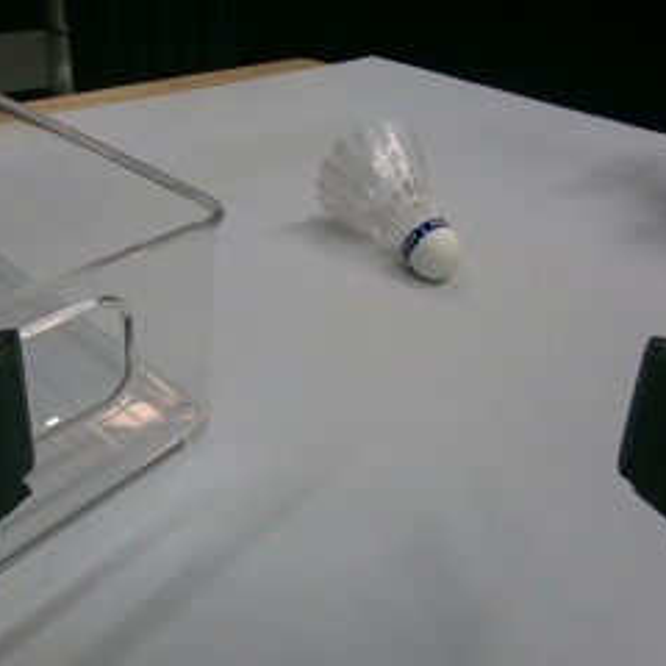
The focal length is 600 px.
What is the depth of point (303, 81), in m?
0.567
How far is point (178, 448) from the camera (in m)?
0.194
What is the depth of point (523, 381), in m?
0.241
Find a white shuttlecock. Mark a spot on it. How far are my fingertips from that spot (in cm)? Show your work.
Where the fingertips would meet: at (320, 373), depth: about 11.4 cm
White shuttlecock: at (373, 187), depth: about 29.7 cm
Ahead = object depth - fingertip depth = 29.7 - 11.4 = 18.3 cm
Right of the fingertips: about 4.2 cm
Down from the fingertips: about -8.0 cm
Straight-line distance = sqrt(ahead^2 + right^2 + down^2) = sqrt(18.3^2 + 4.2^2 + (-8.0)^2) = 20.4 cm
